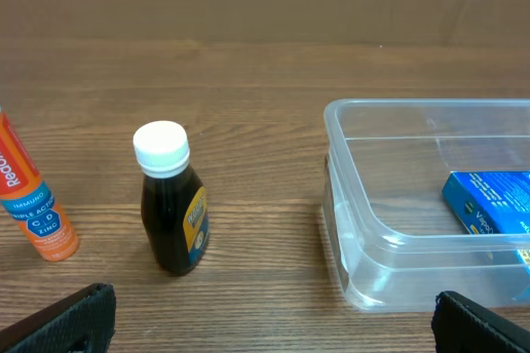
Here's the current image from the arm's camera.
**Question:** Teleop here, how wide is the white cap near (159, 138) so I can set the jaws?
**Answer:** About 2.8 cm, judging by the image.

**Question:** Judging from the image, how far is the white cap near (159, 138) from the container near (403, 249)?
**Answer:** It's about 14.1 cm.

